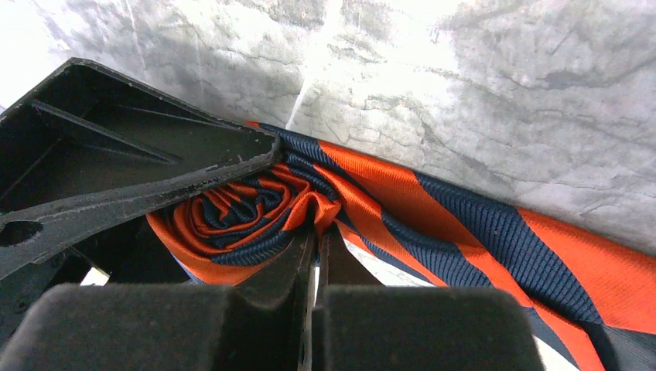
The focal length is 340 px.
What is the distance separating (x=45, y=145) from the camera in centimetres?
11.5

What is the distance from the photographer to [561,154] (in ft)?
0.24

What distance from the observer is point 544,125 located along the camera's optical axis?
7.1 centimetres

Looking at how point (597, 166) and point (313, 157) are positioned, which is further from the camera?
point (313, 157)

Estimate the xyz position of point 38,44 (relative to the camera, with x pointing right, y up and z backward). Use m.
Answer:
(-0.189, 0.089, -0.212)

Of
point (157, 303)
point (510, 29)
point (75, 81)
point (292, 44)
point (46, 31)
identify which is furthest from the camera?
point (46, 31)

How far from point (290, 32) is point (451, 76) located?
0.04m

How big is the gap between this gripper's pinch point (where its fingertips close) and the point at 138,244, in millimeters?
98

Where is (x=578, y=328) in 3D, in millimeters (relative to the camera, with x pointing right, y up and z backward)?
(74, -44, -100)

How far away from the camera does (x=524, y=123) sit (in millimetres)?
73

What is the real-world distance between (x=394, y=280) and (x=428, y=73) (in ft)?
0.39

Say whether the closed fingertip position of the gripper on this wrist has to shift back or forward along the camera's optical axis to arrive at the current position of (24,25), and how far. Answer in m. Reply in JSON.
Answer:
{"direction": "forward", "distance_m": 0.052}

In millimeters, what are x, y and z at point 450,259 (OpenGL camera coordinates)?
(37, -24, -107)

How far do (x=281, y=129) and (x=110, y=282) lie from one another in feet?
0.38

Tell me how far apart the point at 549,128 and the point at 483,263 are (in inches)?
1.88

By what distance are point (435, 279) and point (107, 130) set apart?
12.6cm

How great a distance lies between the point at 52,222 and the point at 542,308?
14.8 centimetres

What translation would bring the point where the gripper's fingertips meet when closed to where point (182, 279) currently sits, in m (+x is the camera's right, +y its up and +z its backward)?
(-0.067, -0.027, -0.011)

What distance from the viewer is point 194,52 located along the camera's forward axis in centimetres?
12.3

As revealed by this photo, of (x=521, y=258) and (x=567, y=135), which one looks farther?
(x=521, y=258)

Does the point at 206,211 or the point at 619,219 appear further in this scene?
the point at 206,211

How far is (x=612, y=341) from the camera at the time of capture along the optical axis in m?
0.10

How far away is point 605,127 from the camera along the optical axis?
6.5cm

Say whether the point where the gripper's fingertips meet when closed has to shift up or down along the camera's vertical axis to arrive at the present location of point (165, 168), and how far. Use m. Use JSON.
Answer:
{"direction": "up", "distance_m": 0.024}

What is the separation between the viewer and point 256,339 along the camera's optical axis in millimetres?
45

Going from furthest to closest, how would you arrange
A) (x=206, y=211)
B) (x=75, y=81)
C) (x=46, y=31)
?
(x=46, y=31), (x=206, y=211), (x=75, y=81)

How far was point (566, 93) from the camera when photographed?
6.4 centimetres
